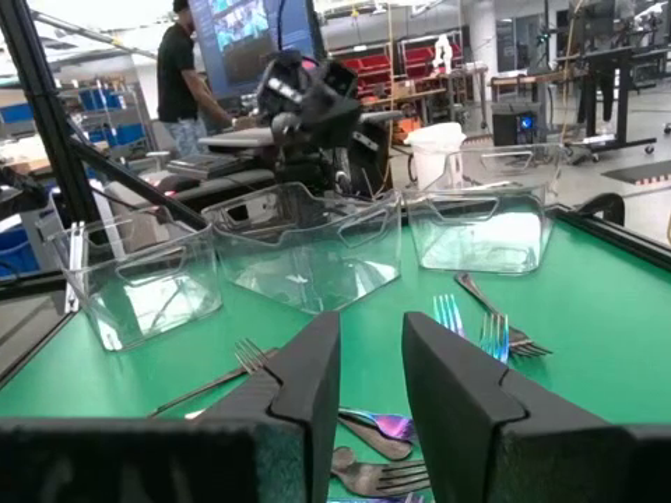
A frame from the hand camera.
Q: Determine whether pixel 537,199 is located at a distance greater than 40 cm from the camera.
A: Yes
